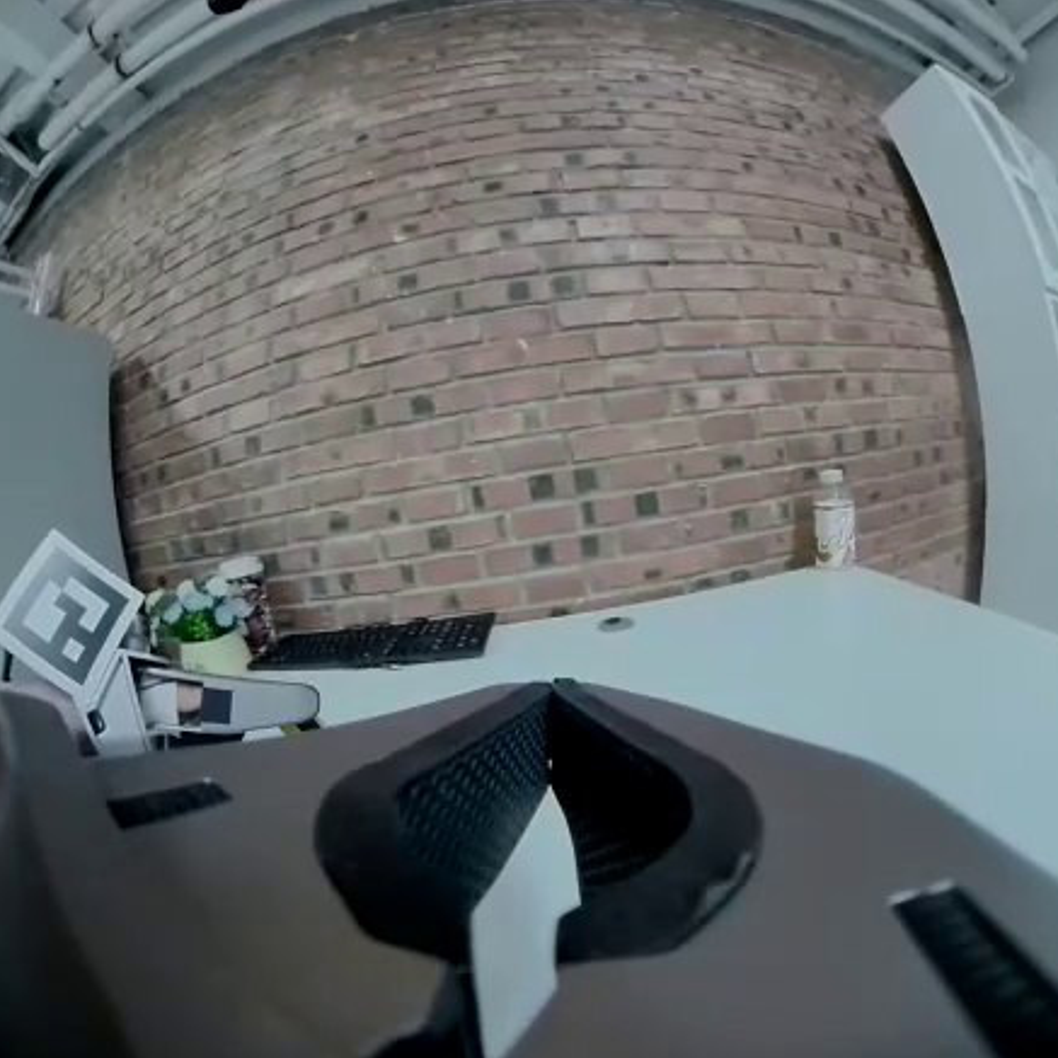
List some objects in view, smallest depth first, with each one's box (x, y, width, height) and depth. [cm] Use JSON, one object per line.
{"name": "black keyboard", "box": [252, 613, 244, 58], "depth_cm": 52.3}
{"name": "white plastic bottle", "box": [813, 467, 42, 100], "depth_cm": 55.0}

